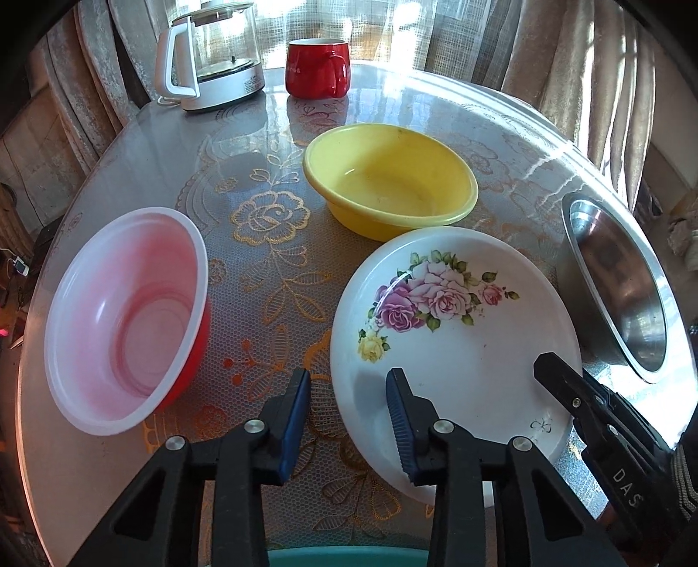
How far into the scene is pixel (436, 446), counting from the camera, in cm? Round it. 7 centimeters
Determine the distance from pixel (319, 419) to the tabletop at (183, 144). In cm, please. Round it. 32 centimeters
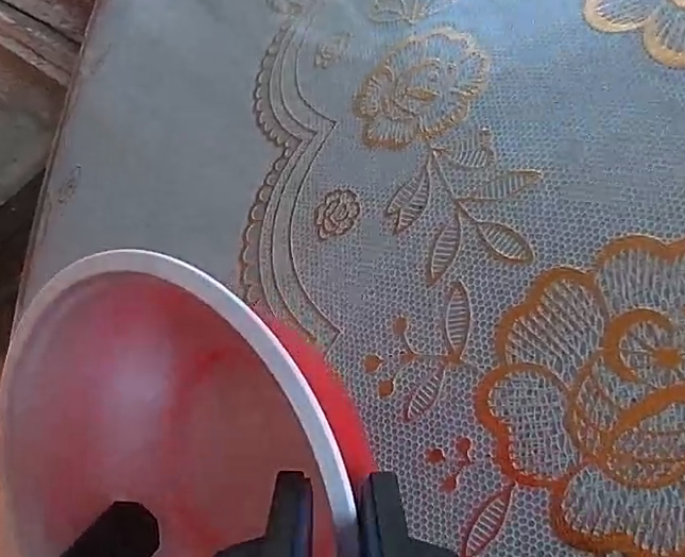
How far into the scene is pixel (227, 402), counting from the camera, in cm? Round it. 18 centimeters
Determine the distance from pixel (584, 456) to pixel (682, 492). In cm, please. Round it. 3 centimeters
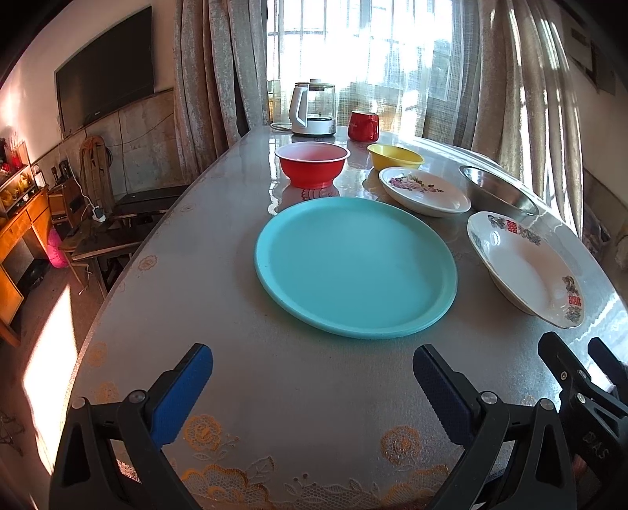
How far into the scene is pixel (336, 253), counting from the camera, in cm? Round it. 24 centimeters
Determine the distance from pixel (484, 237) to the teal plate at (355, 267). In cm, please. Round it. 17 centimeters
